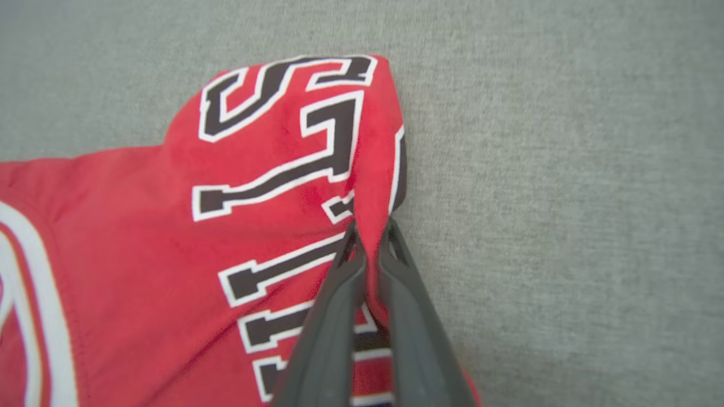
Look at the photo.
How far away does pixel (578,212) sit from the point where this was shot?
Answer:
11 cm
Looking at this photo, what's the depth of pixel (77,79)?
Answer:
18 cm
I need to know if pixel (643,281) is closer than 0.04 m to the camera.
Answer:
nope
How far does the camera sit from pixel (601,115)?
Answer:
11 cm
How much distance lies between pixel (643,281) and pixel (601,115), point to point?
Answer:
7 cm
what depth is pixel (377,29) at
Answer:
14 cm
